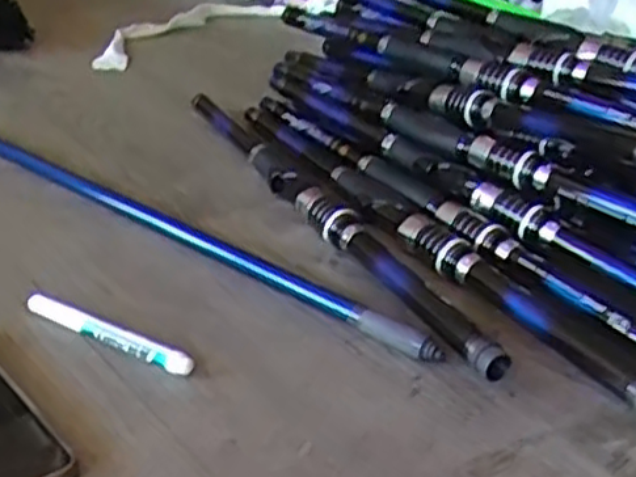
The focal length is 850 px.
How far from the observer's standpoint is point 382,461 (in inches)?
16.09

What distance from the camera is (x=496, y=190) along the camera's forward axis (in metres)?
0.610

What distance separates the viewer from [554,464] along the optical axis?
408mm

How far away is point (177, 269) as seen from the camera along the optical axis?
0.568 metres

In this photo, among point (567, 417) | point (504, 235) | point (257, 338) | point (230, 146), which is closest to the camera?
point (567, 417)

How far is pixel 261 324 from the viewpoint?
1.679 ft

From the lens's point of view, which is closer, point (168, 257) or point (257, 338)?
point (257, 338)

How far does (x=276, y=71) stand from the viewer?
0.850m

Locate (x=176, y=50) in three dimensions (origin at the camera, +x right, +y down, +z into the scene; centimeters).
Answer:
(-17.8, -23.7, 107.9)

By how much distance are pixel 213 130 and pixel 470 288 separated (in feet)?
1.138

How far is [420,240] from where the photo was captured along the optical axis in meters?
0.591

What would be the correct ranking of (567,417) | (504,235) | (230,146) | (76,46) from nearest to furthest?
(567,417)
(504,235)
(230,146)
(76,46)

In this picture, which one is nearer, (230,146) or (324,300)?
(324,300)

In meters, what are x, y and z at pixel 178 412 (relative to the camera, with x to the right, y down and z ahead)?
(-0.070, 0.088, 0.435)

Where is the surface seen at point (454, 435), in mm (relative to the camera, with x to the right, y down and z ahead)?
(69, 100, 428)

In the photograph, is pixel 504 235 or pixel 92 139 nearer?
pixel 504 235

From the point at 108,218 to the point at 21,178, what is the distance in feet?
0.344

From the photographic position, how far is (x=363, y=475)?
39.8cm

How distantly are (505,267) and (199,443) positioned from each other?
238 mm

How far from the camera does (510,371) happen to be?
470 mm

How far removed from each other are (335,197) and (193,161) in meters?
0.136

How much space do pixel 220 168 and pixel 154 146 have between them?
7.9 centimetres

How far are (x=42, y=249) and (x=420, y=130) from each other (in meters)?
0.304
